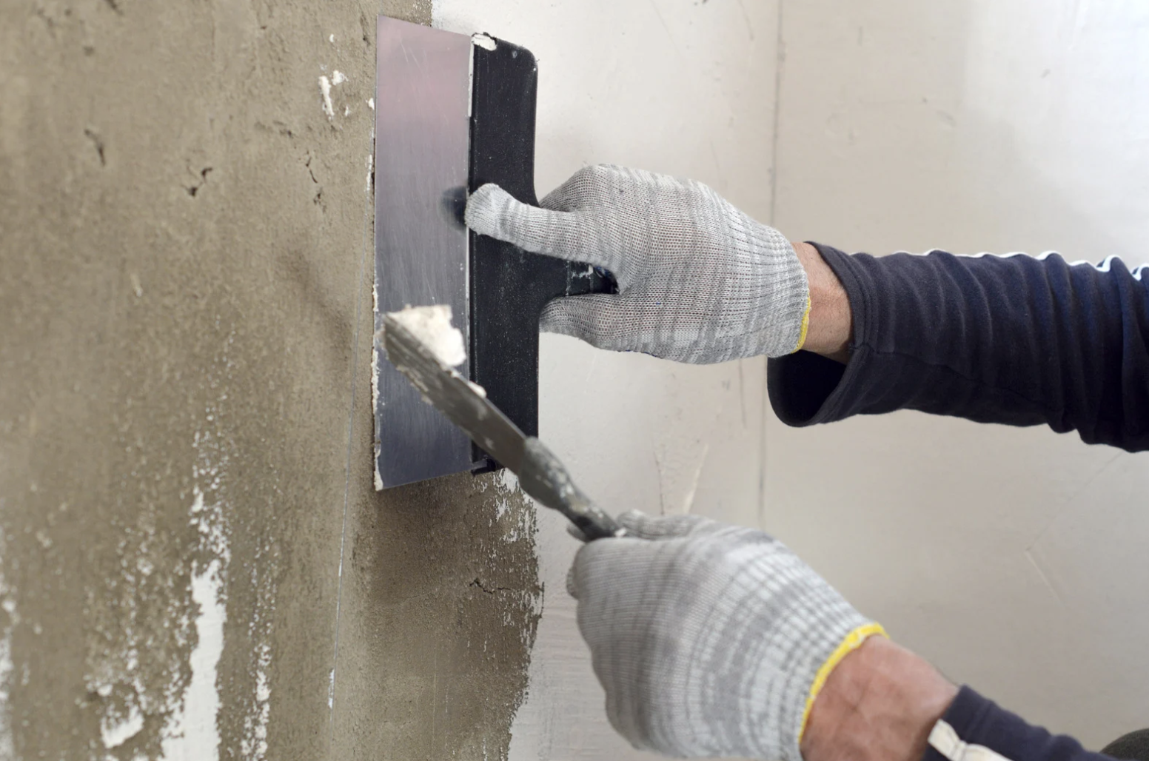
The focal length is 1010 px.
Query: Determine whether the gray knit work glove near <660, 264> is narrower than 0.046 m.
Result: No
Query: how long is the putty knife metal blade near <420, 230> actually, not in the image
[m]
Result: Around 0.241 m
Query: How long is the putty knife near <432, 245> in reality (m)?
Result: Around 0.236 m
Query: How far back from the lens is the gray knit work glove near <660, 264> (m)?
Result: Around 0.573 m
